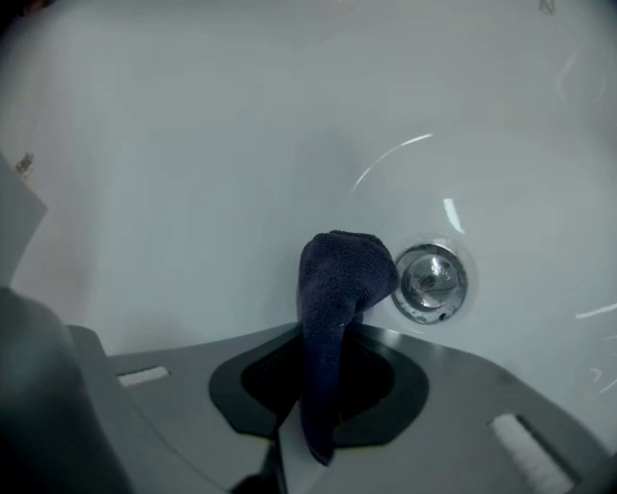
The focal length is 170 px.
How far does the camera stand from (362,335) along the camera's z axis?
0.080 meters

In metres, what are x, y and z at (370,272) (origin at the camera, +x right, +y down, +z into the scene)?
(0.035, 0.015, 0.092)

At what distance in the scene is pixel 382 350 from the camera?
0.208 feet

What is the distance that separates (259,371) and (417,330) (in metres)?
0.122

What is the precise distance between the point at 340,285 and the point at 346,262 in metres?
0.014

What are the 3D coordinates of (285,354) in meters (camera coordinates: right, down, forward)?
(-0.012, 0.055, 0.078)

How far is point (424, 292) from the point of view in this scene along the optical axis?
4.80 inches

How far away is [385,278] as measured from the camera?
0.311 ft

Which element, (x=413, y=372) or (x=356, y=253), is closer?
(x=413, y=372)

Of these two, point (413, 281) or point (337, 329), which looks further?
point (413, 281)

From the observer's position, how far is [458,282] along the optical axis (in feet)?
0.362

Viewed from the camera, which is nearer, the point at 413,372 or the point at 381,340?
the point at 413,372

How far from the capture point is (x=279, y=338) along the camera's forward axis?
84 mm

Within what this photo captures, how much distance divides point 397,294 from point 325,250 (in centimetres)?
8.5

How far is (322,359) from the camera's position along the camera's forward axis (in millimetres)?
85

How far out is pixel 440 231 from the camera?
0.424ft

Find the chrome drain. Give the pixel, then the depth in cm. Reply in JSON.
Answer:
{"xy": [431, 281], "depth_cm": 12.2}

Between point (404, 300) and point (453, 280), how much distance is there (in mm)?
47

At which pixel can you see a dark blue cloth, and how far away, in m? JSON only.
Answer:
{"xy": [339, 292], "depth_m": 0.089}
